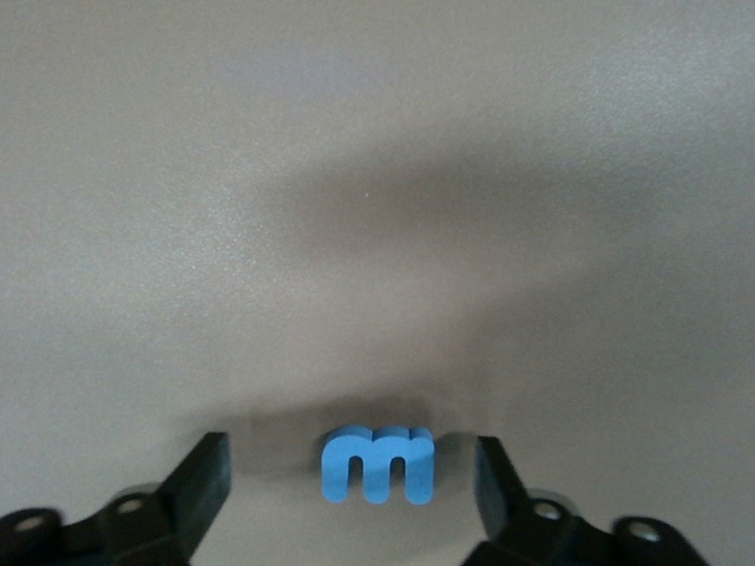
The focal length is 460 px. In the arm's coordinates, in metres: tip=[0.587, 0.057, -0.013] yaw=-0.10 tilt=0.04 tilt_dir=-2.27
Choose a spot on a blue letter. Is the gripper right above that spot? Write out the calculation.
Blue letter: pixel (383, 445)
Where the gripper would land: (352, 460)
Error right in the image ≈ 0.012 m
Error up in the image ≈ 0.013 m
Image right, in the arm's axes = (cos(yaw), sin(yaw)) = (cos(-0.10), sin(-0.10)) = (0.995, -0.100)
Image up, in the arm's axes = (-sin(yaw), cos(yaw)) = (0.100, 0.995)
Move = error right * image right + error up * image up = 0.012 * (0.995, -0.100) + 0.013 * (0.100, 0.995) = (0.013, 0.012) m
Target = tip + move = (0.587, 0.057) + (0.013, 0.012) = (0.600, 0.069) m
Length of the move = sqrt(0.013^2 + 0.012^2) = 0.018 m
Lined up (within 0.02 m)? 0.018 < 0.02, so yes
